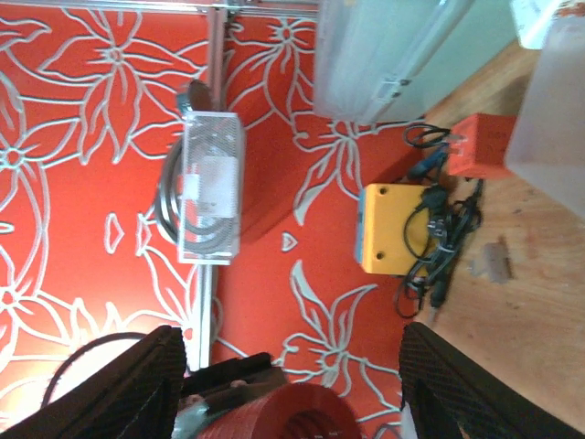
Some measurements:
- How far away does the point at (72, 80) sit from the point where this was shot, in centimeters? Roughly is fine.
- 73 cm
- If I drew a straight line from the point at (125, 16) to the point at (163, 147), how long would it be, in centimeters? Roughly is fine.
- 29 cm
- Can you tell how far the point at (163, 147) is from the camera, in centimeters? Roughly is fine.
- 73 cm
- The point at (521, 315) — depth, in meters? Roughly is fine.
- 0.37 m
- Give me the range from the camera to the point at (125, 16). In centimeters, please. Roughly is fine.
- 73 cm
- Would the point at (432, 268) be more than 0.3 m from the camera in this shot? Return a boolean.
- True
